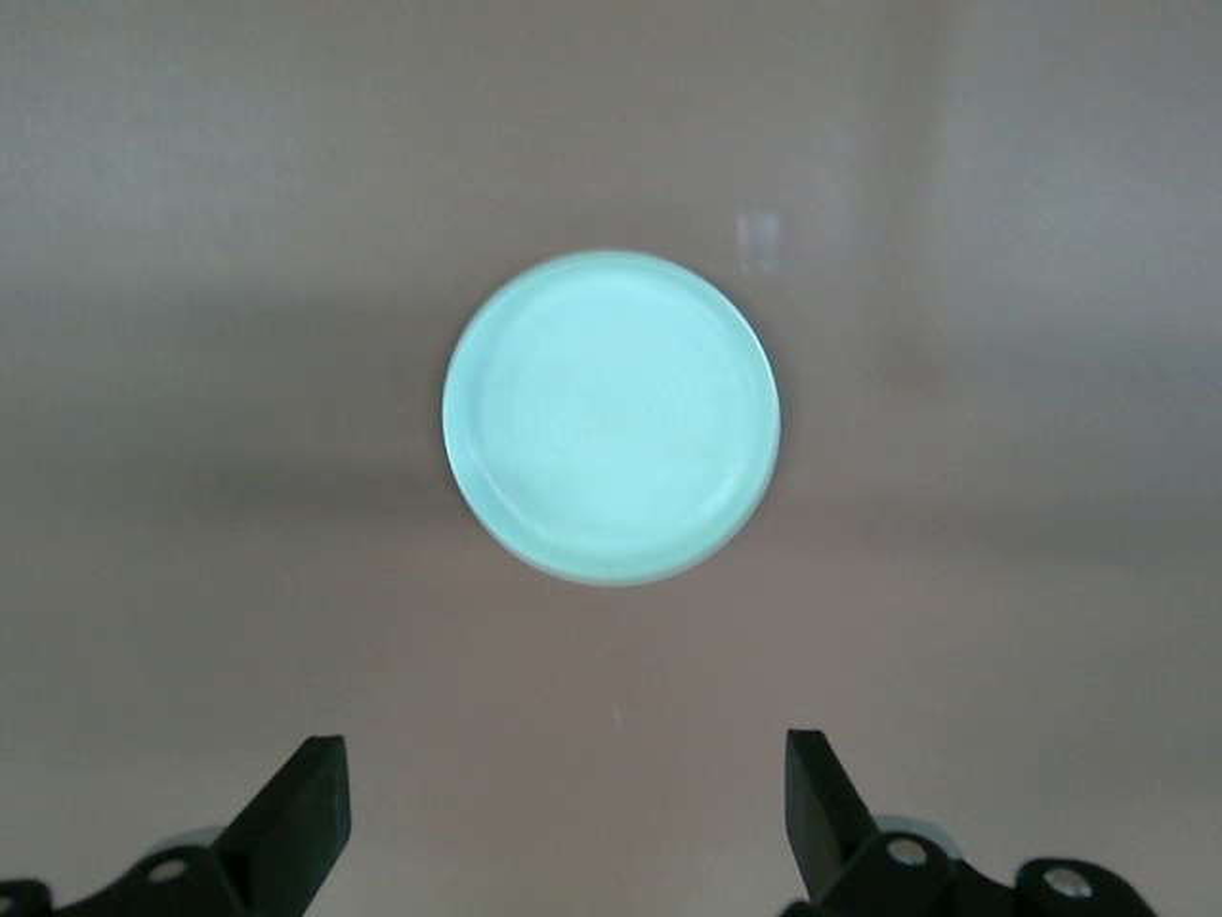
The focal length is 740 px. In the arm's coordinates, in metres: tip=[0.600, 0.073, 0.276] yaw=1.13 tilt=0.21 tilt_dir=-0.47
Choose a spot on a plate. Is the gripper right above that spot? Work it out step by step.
Plate: pixel (613, 409)
Spot straight below the gripper: (601, 432)
Error right in the picture ~ 0.008 m
Error up in the picture ~ 0.014 m
Picture right, in the arm's axes = (cos(yaw), sin(yaw)) = (cos(1.13), sin(1.13)) = (0.427, 0.904)
Picture up, in the arm's axes = (-sin(yaw), cos(yaw)) = (-0.904, 0.427)
Move = error right * picture right + error up * picture up = 0.008 * (0.427, 0.904) + 0.014 * (-0.904, 0.427) = (-0.009, 0.013) m
Target = tip + move = (0.600, 0.073) + (-0.009, 0.013) = (0.591, 0.086) m
Distance to move = sqrt((-0.009)**2 + 0.013**2) = 0.016 m
Lined up (within 0.02 m)? 0.016 < 0.02, so yes
